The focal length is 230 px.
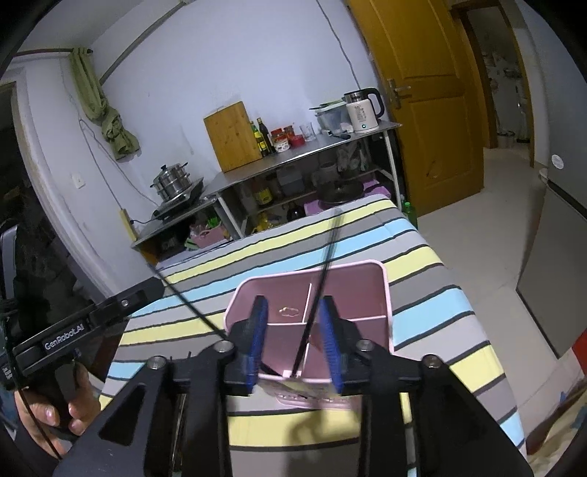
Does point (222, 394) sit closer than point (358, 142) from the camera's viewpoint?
Yes

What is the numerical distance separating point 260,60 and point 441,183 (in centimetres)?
153.4

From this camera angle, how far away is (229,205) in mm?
1308

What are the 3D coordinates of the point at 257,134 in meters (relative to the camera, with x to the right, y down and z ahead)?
(-0.229, -0.755, 1.383)

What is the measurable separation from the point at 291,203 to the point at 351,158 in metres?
0.527

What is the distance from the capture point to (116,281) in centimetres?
109.3

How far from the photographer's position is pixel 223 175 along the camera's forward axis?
4.747ft

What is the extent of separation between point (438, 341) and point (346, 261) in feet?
0.728

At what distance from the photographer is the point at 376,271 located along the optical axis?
0.617 feet

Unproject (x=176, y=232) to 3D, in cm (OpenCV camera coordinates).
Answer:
(-81.5, -9.3, 144.9)

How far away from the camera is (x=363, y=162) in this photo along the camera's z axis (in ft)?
4.714

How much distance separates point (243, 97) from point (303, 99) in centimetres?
41.0

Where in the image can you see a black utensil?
[319,290]

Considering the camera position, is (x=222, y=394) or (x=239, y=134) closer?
(x=222, y=394)

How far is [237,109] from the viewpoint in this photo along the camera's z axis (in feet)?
4.191

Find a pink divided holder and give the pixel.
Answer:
(381, 290)

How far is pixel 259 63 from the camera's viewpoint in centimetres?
114.5

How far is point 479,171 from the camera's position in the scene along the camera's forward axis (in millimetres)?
1274

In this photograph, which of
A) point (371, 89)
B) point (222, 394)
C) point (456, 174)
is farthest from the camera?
point (456, 174)
